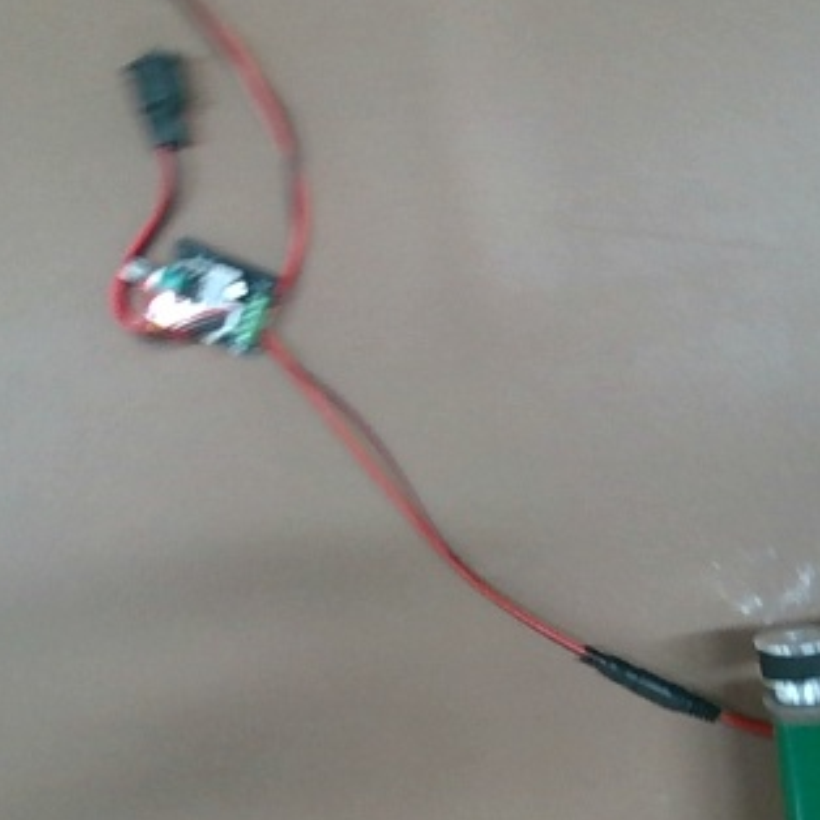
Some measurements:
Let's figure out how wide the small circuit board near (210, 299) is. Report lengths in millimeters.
37 millimetres

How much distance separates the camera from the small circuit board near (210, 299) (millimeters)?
422 millimetres

